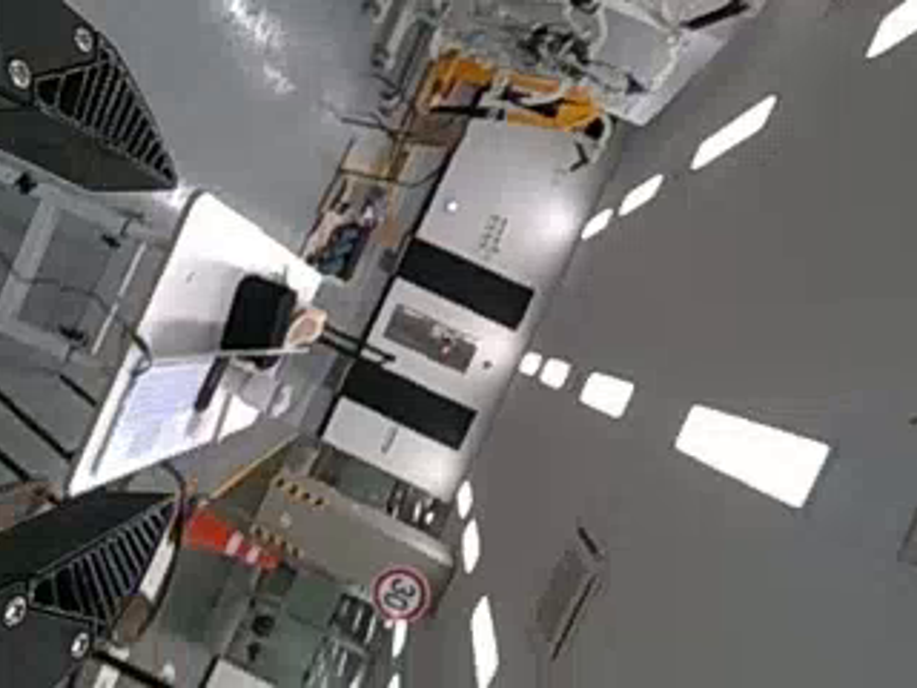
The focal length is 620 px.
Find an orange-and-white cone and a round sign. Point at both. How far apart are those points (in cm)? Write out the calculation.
Orange-and-white cone: at (230, 540), depth ~ 460.7 cm
Round sign: at (402, 591), depth ~ 475.6 cm
Offset in the image plane ~ 135.7 cm
Depth offset = 475.6 - 460.7 = 14.9 cm
Straight-line distance = sqrt(offset in the image plane**2 + depth offset**2) = sqrt(135.7**2 + 14.9**2) = 136.5 cm
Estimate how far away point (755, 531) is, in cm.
251.5
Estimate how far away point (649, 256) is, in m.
5.941
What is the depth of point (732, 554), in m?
2.581
